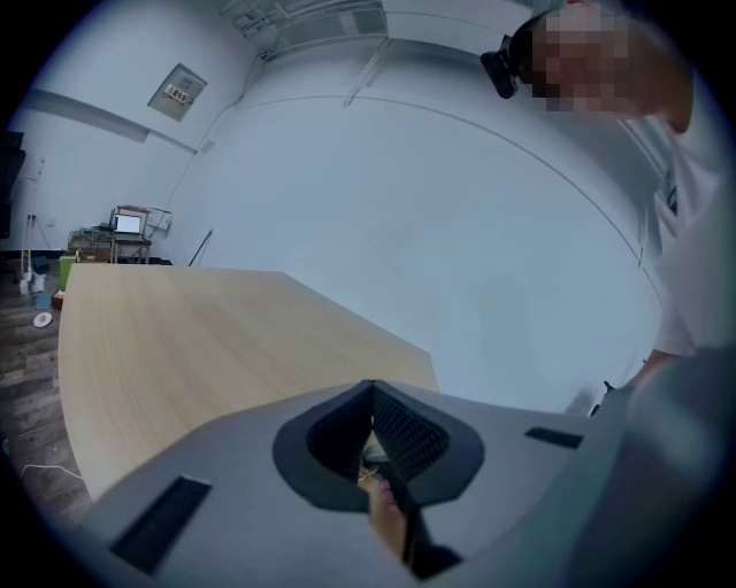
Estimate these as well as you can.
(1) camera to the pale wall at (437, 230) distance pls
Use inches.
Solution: It's about 32.2 inches away.
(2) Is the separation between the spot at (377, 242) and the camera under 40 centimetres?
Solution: no
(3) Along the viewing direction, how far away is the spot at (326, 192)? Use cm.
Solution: 93.3 centimetres or so.
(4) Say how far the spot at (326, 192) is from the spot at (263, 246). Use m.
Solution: It's about 0.551 metres.
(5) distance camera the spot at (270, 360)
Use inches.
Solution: The spot at (270, 360) sits about 13.1 inches away.
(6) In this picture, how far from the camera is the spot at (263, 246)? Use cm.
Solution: Somewhere near 105.4 centimetres.
